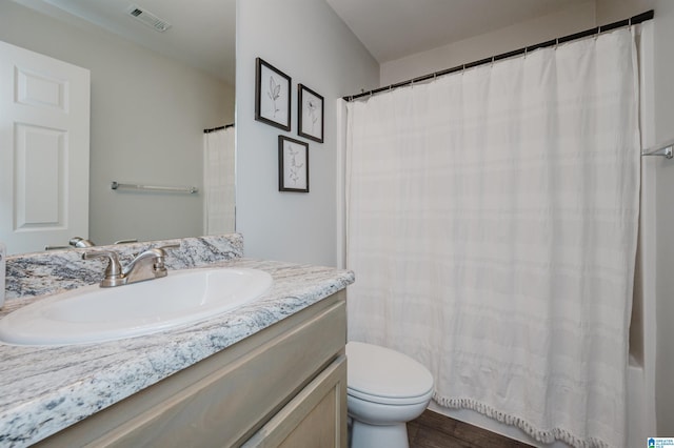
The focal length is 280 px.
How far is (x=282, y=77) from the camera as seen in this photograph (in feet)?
4.51

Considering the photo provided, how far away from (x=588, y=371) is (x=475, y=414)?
580 millimetres

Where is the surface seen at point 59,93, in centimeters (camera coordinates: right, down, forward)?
(-72, -34, 72)

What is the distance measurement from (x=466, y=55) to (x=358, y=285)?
1.94 metres

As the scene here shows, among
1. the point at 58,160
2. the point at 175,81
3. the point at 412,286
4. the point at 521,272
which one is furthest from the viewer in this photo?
the point at 412,286

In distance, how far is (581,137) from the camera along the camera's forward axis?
1236 millimetres

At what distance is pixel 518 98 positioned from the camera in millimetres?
1363

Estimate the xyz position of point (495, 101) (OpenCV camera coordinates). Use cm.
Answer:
(80, -62, 141)

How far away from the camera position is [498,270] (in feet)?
4.61

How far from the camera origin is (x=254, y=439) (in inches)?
21.4

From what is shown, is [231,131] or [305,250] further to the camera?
[305,250]

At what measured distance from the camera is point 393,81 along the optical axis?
2.48m

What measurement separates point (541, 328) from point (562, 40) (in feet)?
4.33

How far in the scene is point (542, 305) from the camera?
51.4 inches

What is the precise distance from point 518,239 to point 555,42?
92 centimetres

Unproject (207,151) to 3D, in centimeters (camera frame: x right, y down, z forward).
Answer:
(-52, -29, 112)

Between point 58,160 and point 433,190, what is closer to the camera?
point 58,160

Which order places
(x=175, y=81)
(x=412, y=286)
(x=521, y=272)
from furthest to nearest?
(x=412, y=286)
(x=521, y=272)
(x=175, y=81)

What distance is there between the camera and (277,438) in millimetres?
591

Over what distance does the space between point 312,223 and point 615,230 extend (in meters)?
1.41

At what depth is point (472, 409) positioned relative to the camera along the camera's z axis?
1.48 m

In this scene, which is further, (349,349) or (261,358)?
(349,349)

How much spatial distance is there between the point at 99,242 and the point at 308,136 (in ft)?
3.52
